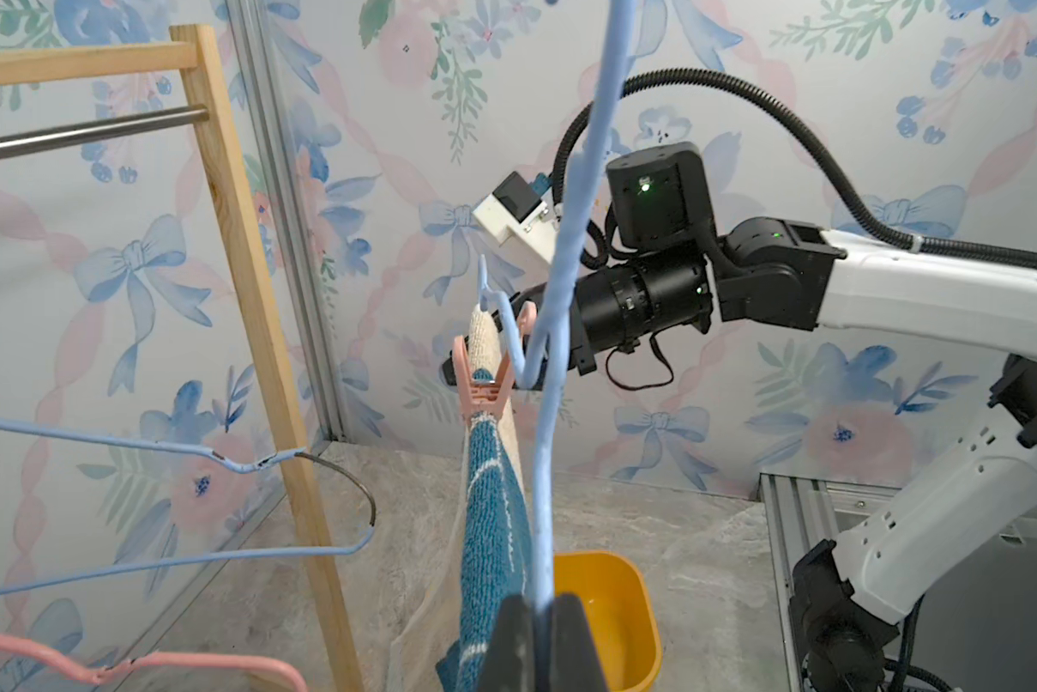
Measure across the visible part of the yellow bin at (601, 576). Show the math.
Actual size: about 15.1 cm
Opposite edges: (582, 552), (653, 682)
Size in the image = sqrt((653 - 582)^2 + (682 - 552)^2) = 148 px
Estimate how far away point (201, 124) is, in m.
0.366
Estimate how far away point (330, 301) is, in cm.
96.8
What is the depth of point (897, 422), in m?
0.816
